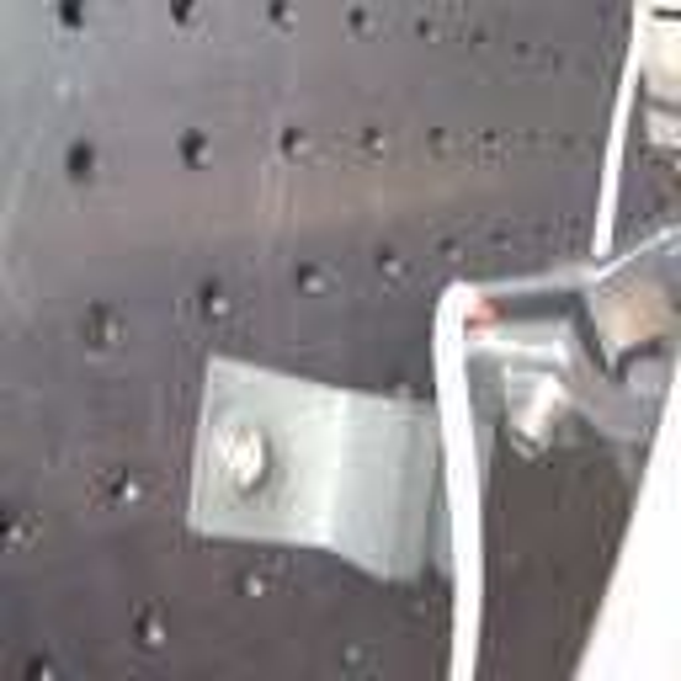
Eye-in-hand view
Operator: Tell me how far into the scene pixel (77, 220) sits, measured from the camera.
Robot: 96 millimetres, roughly.
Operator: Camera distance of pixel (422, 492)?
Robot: Close to 112 millimetres.
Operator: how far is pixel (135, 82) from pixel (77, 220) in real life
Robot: ~24 millimetres
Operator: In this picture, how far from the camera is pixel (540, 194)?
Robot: Pixel (540, 194) sits about 182 millimetres away.
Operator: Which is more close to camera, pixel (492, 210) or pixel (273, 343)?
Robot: It's pixel (273, 343).
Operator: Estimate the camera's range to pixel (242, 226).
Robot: Maybe 117 millimetres.
